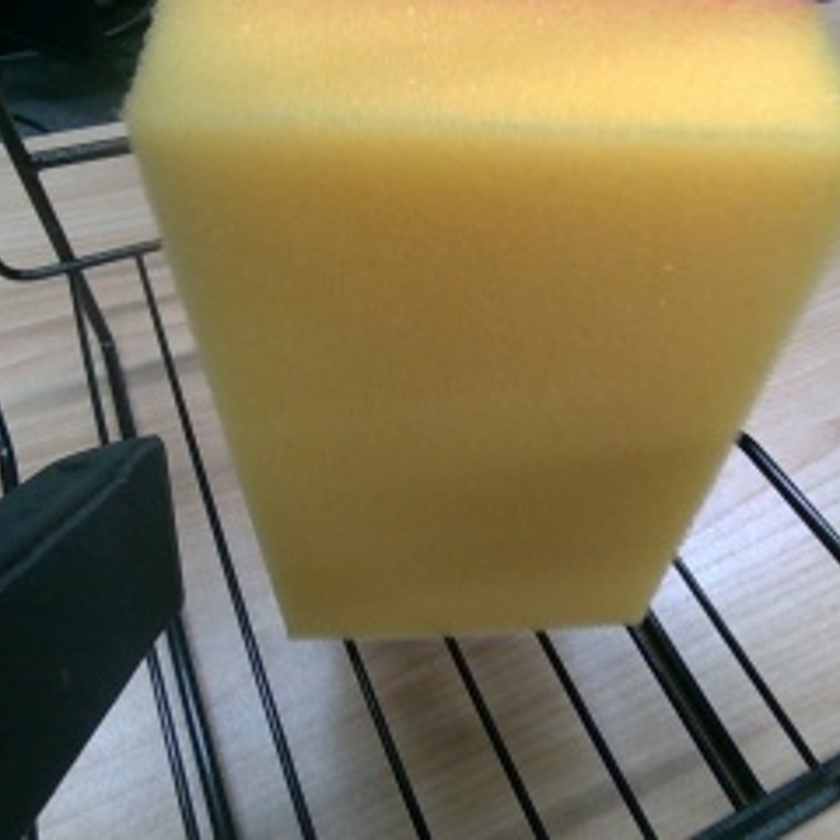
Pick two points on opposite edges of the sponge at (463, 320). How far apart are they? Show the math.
Actual span ≈ 6.6 cm
Opposite edges: (190, 320), (796, 320)
Span in pixels = 796 - 190 = 606 px
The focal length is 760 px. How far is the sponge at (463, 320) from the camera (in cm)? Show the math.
Depth = focal length · actual span / span in pixels = 760 · 6.6 / 606 = 8.3 cm
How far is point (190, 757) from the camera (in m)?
0.166
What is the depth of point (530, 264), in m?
0.077
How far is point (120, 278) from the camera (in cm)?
25.3
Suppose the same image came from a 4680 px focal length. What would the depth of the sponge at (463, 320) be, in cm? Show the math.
Depth = focal length · actual span / span in pixels = 4680 · 6.6 / 606 = 51.0 cm
